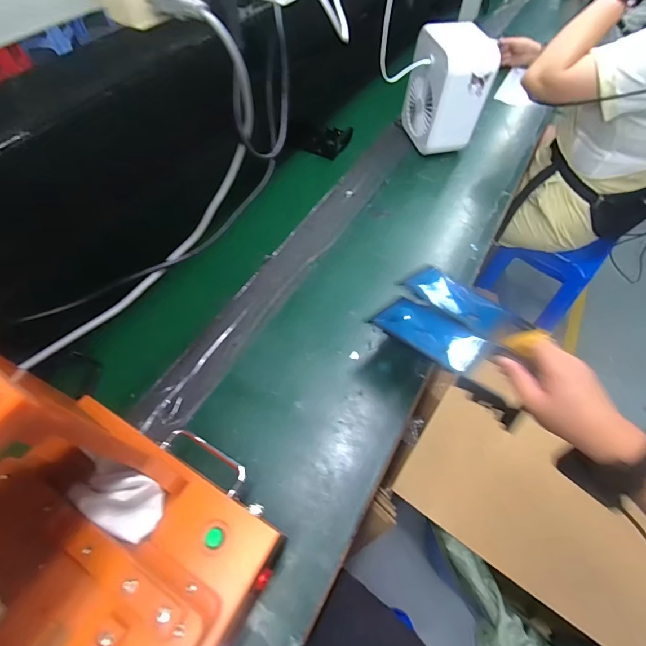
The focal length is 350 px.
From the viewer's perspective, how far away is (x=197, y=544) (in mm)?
317

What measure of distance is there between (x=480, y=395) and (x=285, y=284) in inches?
14.18

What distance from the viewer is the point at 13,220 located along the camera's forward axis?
0.782 meters

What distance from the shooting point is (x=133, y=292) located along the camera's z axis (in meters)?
0.374

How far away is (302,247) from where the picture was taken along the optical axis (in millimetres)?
671

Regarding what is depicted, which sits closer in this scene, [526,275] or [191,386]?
[191,386]

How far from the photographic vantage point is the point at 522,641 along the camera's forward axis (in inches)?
23.05

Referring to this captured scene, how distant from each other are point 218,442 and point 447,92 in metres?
0.782

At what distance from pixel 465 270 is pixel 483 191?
257 mm

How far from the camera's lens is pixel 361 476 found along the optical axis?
464 mm

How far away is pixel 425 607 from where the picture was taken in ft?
3.055

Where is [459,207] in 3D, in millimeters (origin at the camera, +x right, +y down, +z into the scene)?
(293, -248, 761)

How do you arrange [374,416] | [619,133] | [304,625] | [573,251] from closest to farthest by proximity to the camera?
1. [304,625]
2. [374,416]
3. [619,133]
4. [573,251]

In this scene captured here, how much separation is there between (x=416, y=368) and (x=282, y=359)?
20.7 centimetres

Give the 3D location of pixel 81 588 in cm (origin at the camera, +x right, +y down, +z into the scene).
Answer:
(-19.1, 20.9, 27.9)

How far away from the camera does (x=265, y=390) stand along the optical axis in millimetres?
524

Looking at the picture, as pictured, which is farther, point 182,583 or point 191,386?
point 191,386

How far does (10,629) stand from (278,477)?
0.268m

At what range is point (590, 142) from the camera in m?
0.887

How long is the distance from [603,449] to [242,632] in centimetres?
42.1

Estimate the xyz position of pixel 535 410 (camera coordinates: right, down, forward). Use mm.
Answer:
(237, 97, 394)

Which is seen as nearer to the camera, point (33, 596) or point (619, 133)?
point (33, 596)

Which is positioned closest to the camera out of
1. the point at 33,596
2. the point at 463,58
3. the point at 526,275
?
the point at 33,596
